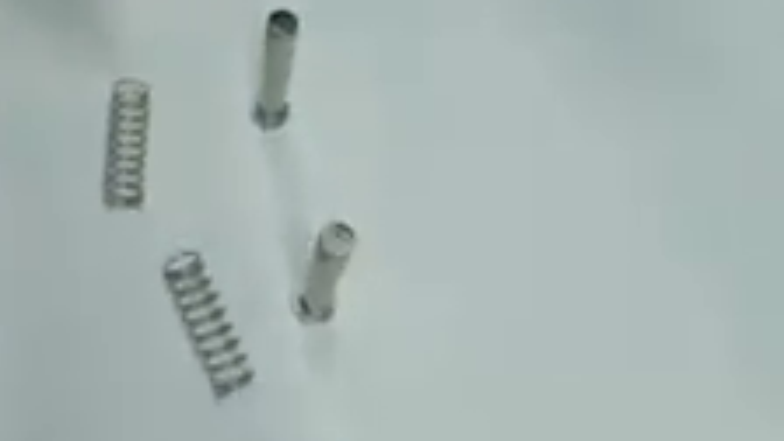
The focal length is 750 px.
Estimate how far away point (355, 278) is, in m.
0.281
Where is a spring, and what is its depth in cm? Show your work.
Position in the image: (190, 285)
Endpoints: (175, 254), (236, 387)
Span in the image = sqrt((236 - 175)^2 + (387 - 254)^2) = 146 px
Physical span: about 5.5 cm
Depth = focal length * physical span / span in the image = 750 * 5.5 / 146 = 28.3 cm
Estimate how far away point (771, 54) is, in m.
0.372
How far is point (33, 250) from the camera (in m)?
0.271
